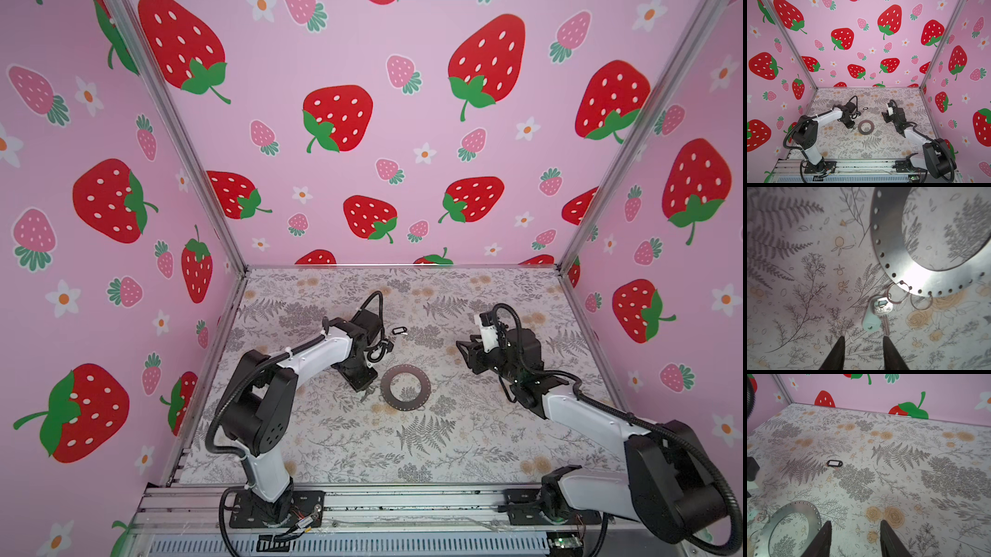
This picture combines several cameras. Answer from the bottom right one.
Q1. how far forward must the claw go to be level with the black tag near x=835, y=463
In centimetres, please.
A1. 23 centimetres

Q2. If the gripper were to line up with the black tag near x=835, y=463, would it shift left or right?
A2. Left

